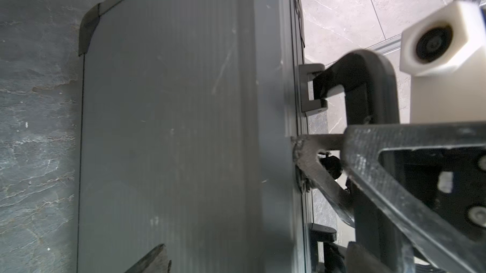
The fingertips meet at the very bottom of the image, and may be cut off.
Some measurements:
How far is the black corner cap near (92, 18) beyond where the jaws currently end, along the gripper axis?
[A] 0.119 m [B] 0.436 m [C] 0.184 m [D] 0.283 m

C

In order to align with the black corner cap near (92, 18), should the arm translate left or right?
[A] right [B] left

B

